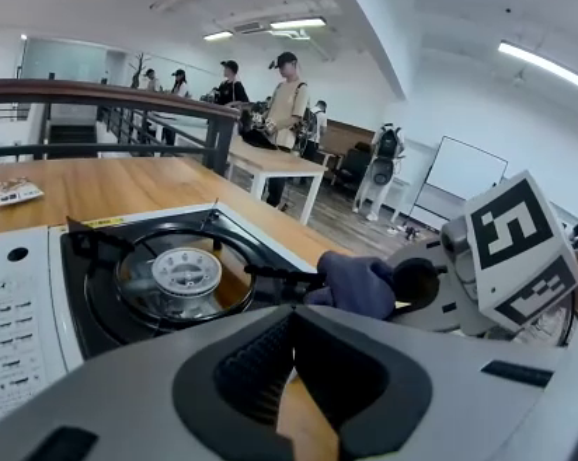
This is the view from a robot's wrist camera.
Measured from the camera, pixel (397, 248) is 261.4 centimeters away.
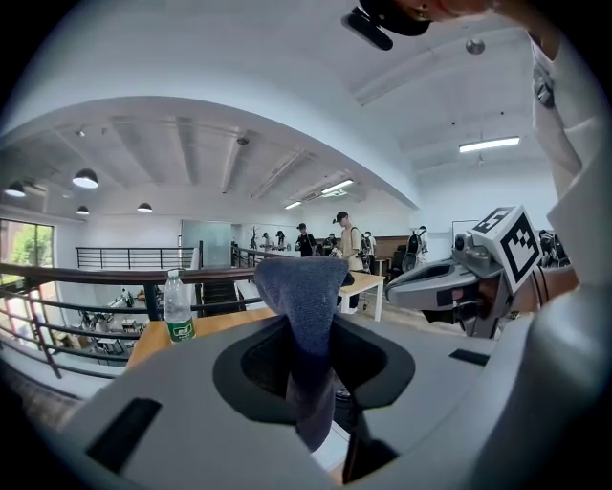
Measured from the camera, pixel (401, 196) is 254.5 centimeters away.
